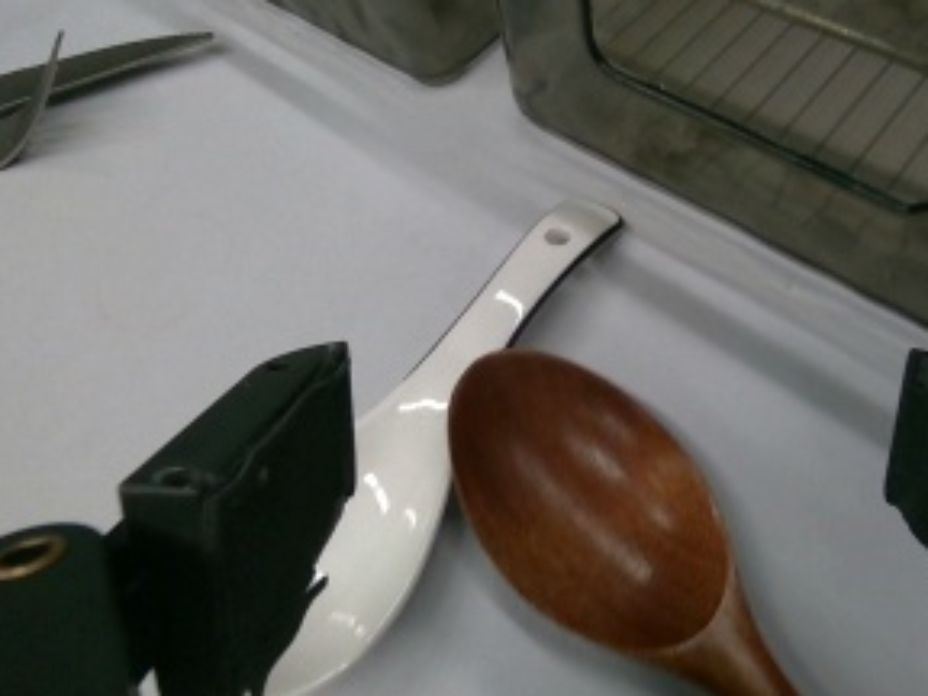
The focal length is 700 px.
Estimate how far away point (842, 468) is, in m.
0.140
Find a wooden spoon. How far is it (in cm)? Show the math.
Location: (594, 507)
Endpoints: (557, 622), (703, 477)
Size in pixels = √((703 - 557)² + (622 - 477)²) = 206 px
Real size ≈ 3.7 cm
Depth = focal length · real size / size in pixels = 700 · 3.7 / 206 = 12.6 cm
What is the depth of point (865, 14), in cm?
11.1
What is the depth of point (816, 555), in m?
0.131
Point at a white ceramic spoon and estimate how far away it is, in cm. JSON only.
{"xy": [433, 439], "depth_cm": 14.2}
